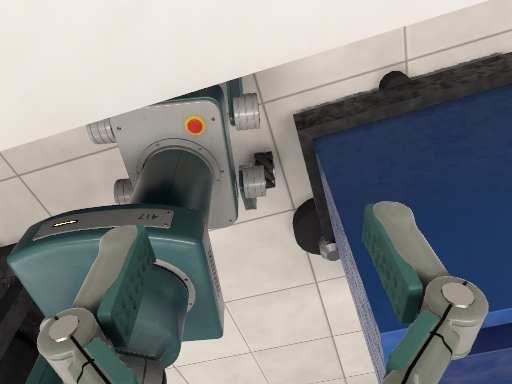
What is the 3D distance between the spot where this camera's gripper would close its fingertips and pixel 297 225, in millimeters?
1401

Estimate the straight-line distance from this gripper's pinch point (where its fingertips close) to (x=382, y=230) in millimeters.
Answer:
40

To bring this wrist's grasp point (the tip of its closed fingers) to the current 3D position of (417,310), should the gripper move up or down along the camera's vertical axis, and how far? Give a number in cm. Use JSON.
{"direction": "down", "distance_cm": 1.9}

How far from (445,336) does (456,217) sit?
75.7cm

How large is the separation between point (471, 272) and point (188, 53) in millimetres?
614

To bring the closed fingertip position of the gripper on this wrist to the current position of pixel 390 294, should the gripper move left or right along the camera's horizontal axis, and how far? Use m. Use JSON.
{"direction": "right", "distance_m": 0.036}

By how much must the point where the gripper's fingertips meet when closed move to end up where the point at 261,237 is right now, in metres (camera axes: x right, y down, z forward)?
(0.025, 0.195, 1.527)

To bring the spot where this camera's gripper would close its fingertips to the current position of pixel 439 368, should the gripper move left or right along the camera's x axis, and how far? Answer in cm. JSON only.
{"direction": "right", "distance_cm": 3.7}

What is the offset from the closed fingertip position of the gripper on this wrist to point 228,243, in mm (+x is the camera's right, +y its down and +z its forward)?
(-127, 225, 1542)

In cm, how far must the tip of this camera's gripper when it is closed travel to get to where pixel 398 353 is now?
5.8

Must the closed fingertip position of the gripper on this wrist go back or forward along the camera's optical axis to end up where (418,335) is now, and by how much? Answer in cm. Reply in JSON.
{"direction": "back", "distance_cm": 4.3}

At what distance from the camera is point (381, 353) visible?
2.180 ft

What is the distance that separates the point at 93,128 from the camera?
2.883 feet

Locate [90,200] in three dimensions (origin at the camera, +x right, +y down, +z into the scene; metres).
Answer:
(-0.687, 0.035, 1.495)

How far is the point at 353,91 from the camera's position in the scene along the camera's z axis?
4.137 feet

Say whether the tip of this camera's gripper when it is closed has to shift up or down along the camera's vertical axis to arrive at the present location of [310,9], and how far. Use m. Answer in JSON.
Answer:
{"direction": "up", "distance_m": 0.136}

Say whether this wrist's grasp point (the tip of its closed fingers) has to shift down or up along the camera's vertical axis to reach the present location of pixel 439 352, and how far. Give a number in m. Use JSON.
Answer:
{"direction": "down", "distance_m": 0.021}

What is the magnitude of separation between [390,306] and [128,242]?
2.006 ft

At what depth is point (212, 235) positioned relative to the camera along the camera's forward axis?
1.63 meters

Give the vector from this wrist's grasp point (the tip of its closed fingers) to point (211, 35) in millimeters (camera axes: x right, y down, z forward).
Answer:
(-31, -122, 132)
